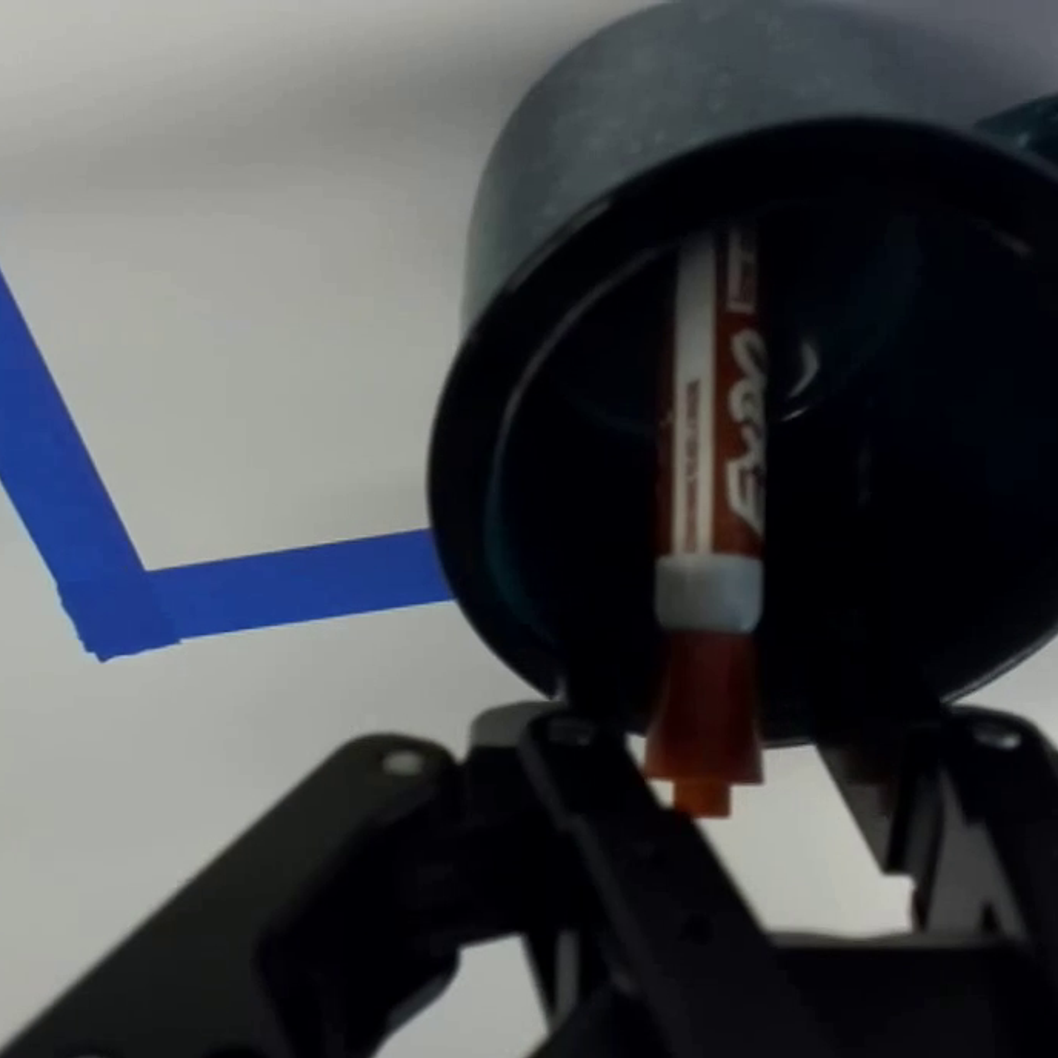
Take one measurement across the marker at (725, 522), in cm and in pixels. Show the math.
Physical size ≈ 1.6 cm
Opposite edges: (659, 522), (764, 523)
Size in pixels = √((764 − 659)² + (523 − 522)²) = 105 px
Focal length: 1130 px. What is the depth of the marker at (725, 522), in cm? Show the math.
Distance = focal length × physical size ÷ size in pixels = 1130 × 1.6 ÷ 105 = 17.2 cm
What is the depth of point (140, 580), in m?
0.29
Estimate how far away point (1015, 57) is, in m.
0.21
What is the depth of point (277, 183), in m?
0.23
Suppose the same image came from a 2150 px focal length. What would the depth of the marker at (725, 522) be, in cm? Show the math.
Distance = focal length × physical size ÷ size in pixels = 2150 × 1.6 ÷ 105 = 32.8 cm
